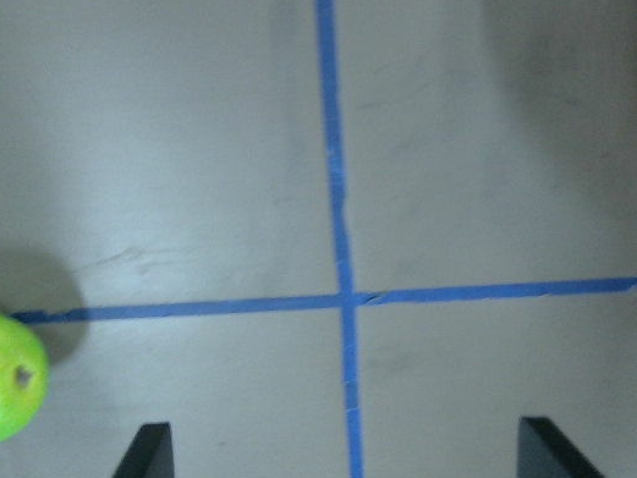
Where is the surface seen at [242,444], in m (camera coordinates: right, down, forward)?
(-0.053, 0.142, 0.394)

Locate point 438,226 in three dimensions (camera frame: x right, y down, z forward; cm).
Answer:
(7.0, -0.7, 33.3)

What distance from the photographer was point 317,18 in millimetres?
288

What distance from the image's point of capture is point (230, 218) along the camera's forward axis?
12.98 inches

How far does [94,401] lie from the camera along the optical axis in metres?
0.380

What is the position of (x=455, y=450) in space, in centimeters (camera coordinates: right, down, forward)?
(9.5, 14.7, 39.9)

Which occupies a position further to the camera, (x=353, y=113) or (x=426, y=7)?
(x=353, y=113)

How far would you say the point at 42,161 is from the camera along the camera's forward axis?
31.5cm

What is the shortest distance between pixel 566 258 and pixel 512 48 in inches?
5.11

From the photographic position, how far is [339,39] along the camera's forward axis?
0.958 feet

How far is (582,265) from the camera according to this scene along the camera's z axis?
0.344 metres

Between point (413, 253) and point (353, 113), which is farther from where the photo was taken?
point (413, 253)

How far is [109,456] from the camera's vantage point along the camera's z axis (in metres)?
0.398

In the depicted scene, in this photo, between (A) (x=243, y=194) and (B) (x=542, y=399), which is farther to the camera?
(B) (x=542, y=399)

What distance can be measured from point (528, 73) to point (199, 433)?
308 mm

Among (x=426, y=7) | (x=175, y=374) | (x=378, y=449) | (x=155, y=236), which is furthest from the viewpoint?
(x=378, y=449)

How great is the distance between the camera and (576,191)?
0.326 meters

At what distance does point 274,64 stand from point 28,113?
13.8 cm

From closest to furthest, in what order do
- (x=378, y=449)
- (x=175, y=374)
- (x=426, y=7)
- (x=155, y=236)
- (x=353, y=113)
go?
(x=426, y=7) < (x=353, y=113) < (x=155, y=236) < (x=175, y=374) < (x=378, y=449)

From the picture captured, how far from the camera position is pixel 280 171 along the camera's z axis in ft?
1.046

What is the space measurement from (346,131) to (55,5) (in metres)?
0.165

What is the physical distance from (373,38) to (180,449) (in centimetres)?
29.9

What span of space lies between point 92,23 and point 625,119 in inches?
11.39
